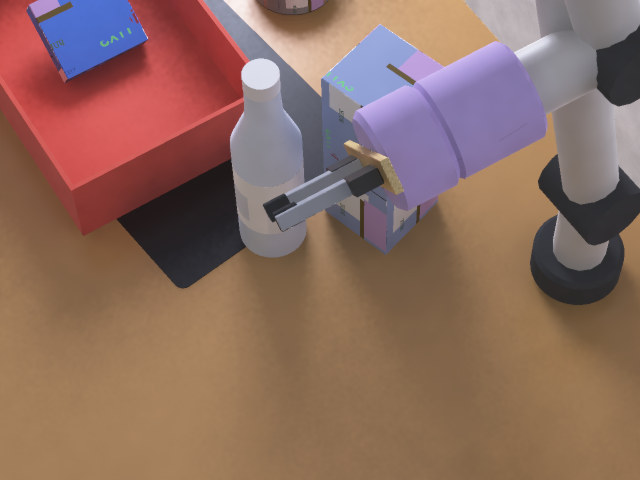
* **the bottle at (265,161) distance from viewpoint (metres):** 1.37
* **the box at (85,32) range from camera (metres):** 1.57
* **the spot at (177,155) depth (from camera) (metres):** 1.49
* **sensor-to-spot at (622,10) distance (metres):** 1.06
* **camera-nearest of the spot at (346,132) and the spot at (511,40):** spot at (346,132)
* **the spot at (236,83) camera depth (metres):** 1.57
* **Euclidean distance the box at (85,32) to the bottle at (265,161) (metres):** 0.30
